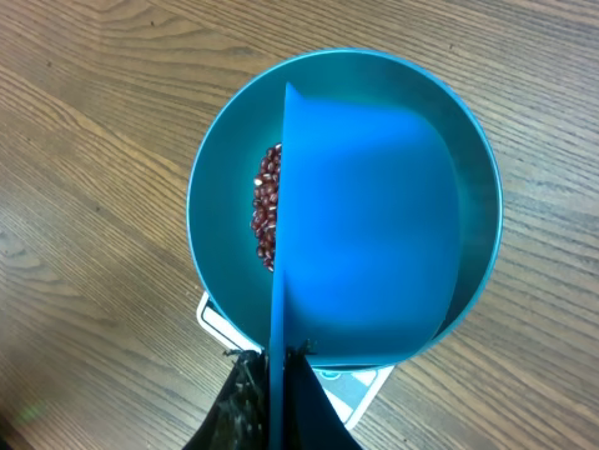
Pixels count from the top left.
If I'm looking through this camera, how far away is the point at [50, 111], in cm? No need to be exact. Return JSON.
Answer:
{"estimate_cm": 41}
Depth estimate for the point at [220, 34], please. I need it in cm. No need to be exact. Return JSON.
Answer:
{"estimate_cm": 34}
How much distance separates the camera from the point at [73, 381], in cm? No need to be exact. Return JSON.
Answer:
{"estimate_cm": 40}
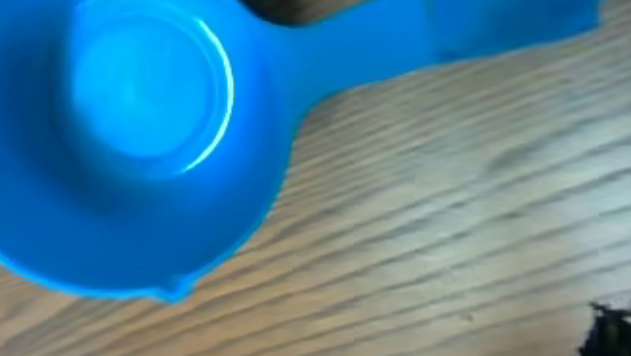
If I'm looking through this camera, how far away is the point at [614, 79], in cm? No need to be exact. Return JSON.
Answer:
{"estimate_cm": 17}
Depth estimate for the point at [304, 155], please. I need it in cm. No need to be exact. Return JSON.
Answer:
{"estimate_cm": 20}
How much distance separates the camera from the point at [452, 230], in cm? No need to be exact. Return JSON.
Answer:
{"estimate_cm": 21}
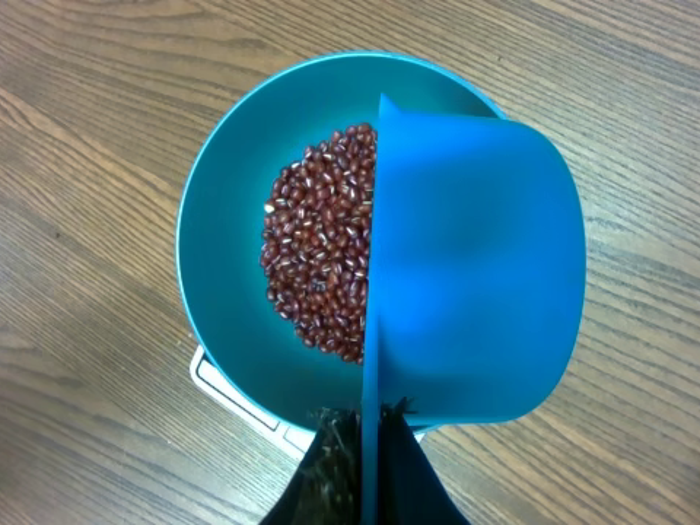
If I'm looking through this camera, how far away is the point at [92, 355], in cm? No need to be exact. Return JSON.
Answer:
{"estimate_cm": 36}
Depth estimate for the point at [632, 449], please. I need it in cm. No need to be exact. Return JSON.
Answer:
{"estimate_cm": 26}
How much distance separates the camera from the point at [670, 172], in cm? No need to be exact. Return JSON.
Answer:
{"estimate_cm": 26}
